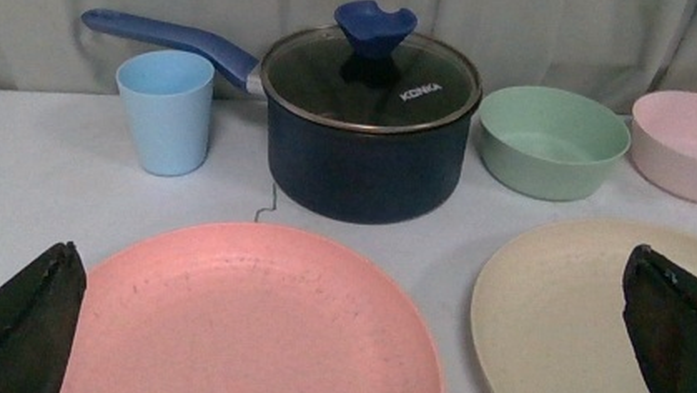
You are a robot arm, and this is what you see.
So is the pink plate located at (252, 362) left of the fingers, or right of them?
left

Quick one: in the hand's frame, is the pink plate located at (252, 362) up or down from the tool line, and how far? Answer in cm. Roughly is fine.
down: 26 centimetres

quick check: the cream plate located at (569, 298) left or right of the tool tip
right

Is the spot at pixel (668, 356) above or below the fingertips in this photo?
below

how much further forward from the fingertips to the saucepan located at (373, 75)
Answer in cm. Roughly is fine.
38 centimetres

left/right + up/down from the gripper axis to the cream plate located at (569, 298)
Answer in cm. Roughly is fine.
right: 18 centimetres / down: 26 centimetres

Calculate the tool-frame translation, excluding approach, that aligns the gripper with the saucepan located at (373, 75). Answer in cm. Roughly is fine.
right: 6 centimetres / down: 16 centimetres

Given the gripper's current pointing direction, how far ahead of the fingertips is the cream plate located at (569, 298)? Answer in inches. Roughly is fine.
9 inches

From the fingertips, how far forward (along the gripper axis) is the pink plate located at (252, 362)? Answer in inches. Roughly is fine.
7 inches

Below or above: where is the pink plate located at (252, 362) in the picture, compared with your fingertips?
below

